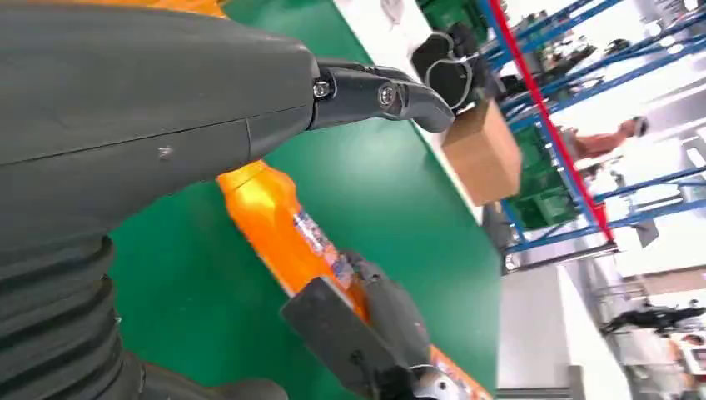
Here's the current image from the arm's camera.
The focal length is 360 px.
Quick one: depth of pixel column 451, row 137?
0.981 m

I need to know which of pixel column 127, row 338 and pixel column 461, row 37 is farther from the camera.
Pixel column 461, row 37

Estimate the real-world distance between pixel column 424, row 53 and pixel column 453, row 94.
0.141 m

